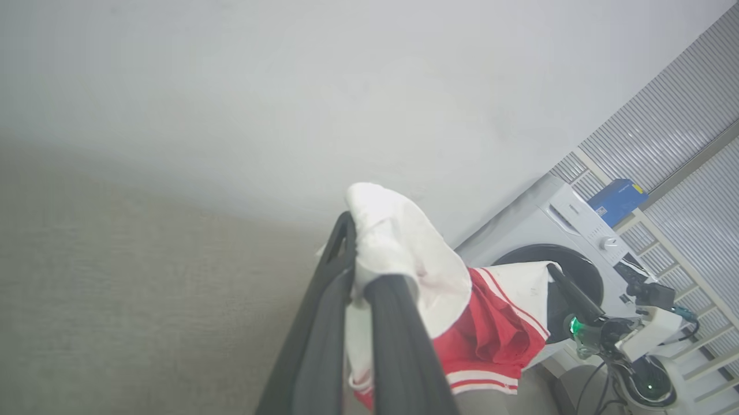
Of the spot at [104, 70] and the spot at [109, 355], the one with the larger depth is the spot at [104, 70].
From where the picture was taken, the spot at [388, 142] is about 703 millimeters away.
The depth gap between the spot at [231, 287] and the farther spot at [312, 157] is 295 millimeters.
